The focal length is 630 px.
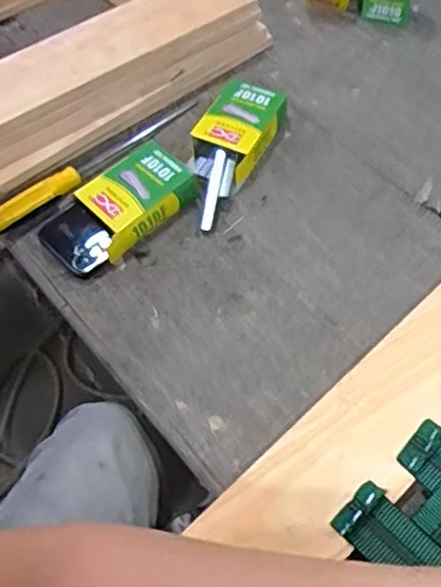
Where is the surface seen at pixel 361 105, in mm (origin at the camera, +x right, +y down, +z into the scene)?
(176, -235, 766)

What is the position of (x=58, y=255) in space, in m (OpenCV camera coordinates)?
(-0.167, -0.040, 0.657)

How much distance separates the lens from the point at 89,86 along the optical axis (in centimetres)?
70.5

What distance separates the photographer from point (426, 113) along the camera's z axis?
75.7 centimetres

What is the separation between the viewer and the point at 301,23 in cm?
85.5

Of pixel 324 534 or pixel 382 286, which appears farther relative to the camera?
pixel 382 286

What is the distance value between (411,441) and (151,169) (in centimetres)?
38.1

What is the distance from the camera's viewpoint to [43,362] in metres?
1.161

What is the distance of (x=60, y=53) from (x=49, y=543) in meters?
0.563

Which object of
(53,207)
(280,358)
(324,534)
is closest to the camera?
(324,534)

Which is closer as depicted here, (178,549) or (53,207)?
(178,549)

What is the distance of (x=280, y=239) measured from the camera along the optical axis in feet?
2.179

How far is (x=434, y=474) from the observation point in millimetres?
517

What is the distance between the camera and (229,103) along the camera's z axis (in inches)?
28.67

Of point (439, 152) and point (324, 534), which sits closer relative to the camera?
point (324, 534)

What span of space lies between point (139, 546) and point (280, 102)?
520 millimetres

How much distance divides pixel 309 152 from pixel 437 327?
0.864ft

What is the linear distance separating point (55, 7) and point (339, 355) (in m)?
0.642

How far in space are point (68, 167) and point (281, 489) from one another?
41.2 cm

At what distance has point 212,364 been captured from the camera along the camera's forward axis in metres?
0.596

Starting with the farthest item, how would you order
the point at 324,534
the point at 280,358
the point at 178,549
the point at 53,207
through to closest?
the point at 53,207
the point at 280,358
the point at 324,534
the point at 178,549

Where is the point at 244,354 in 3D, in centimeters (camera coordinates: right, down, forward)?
(2.3, 5.7, 59.7)

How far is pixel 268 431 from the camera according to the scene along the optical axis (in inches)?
21.50
